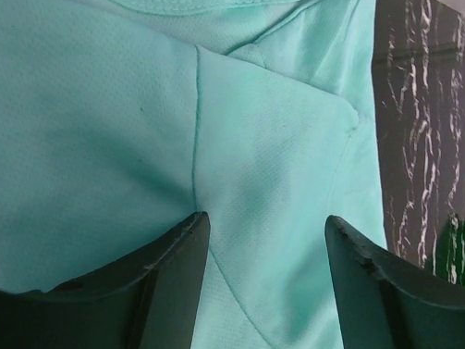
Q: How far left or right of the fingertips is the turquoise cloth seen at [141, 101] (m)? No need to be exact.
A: 0.04 to the left
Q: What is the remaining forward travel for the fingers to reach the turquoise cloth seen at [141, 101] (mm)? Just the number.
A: 22
